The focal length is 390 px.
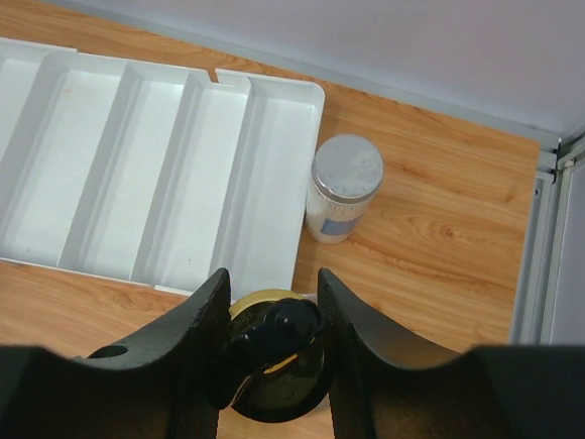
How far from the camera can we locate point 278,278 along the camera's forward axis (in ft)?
1.425

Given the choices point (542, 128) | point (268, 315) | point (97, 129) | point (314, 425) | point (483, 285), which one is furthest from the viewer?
point (542, 128)

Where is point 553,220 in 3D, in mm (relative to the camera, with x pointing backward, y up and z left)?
(-496, -1, -326)

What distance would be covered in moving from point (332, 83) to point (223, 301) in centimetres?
45.0

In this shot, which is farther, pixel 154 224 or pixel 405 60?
pixel 405 60

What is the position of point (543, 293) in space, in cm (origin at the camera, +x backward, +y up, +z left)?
(-47.2, -8.8, -29.9)

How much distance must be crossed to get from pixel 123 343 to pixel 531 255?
50.6 cm

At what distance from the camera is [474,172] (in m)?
0.480

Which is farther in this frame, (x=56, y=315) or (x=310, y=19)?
(x=310, y=19)

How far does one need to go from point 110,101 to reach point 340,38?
0.984 feet

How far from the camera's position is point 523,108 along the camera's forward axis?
1.630 feet

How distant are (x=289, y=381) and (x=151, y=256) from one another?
366 mm

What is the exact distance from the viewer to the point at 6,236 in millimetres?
436

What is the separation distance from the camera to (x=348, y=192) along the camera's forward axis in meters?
0.310

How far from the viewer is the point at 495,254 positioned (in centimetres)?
45.0

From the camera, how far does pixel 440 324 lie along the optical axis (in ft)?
1.398

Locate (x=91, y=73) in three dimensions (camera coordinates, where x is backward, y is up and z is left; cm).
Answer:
(-50.2, 19.2, 26.5)

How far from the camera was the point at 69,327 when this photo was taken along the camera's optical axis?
0.414m

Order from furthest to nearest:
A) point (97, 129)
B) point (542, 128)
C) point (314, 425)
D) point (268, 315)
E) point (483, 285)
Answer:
point (542, 128)
point (97, 129)
point (483, 285)
point (314, 425)
point (268, 315)

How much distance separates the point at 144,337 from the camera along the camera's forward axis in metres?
0.080

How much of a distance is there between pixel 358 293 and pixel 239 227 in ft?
0.501

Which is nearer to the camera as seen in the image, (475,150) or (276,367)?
(276,367)

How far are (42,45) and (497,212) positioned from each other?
0.588 metres
